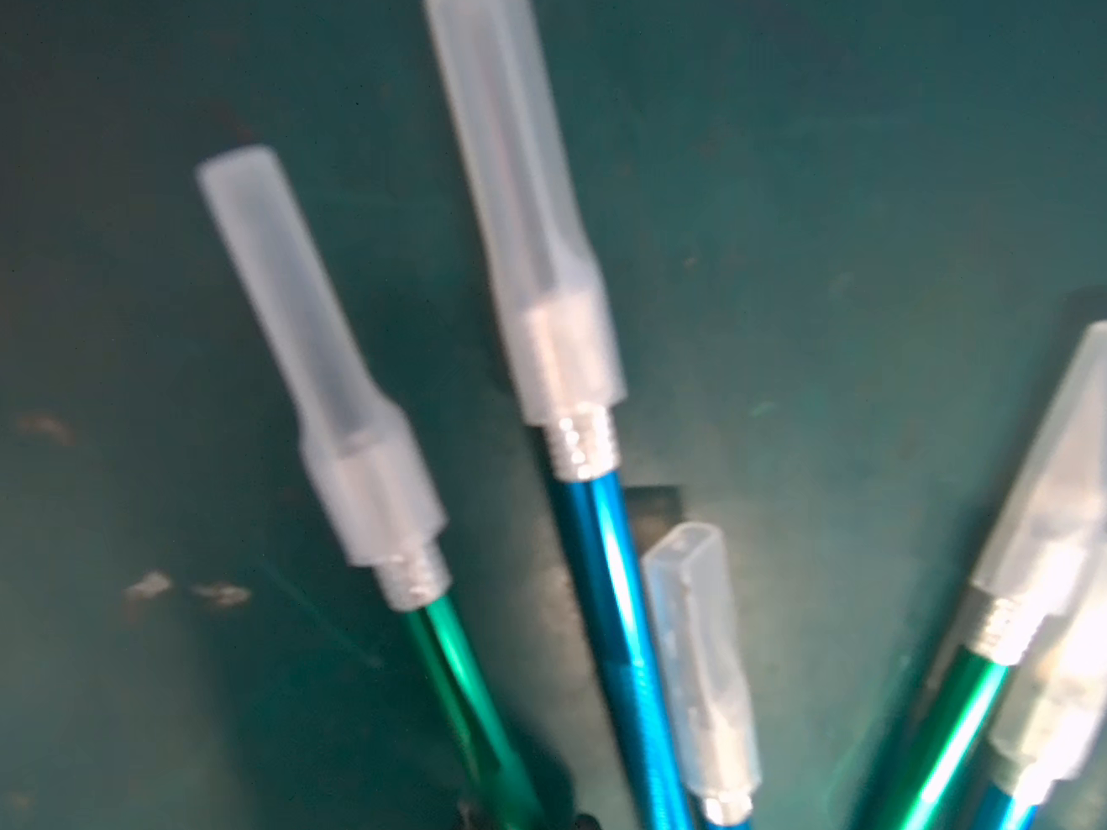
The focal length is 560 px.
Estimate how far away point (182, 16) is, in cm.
5.7
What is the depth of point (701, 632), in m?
0.08
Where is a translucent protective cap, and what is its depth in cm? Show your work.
Location: (552, 307)
Endpoints: (473, 201), (570, 178)
Size in pixels = sqrt((570 - 473)^2 + (201 - 178)^2) = 100 px
True size: about 1.1 cm
Depth = focal length * true size / size in pixels = 560 * 1.1 / 100 = 6.2 cm
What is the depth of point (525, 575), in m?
0.08
